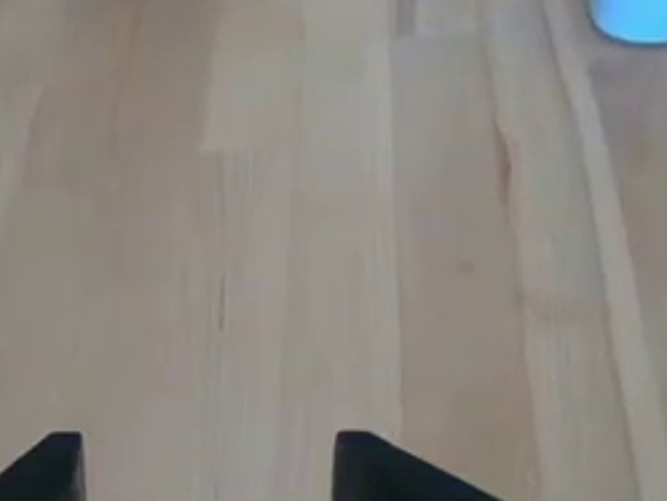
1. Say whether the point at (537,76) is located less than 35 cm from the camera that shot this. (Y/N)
N
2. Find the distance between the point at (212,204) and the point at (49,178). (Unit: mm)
89 mm
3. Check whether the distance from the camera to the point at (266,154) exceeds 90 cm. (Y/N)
N
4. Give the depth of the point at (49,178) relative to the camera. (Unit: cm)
43.5 cm
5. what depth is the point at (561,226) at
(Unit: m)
0.409 m
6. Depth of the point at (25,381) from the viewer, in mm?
357 mm
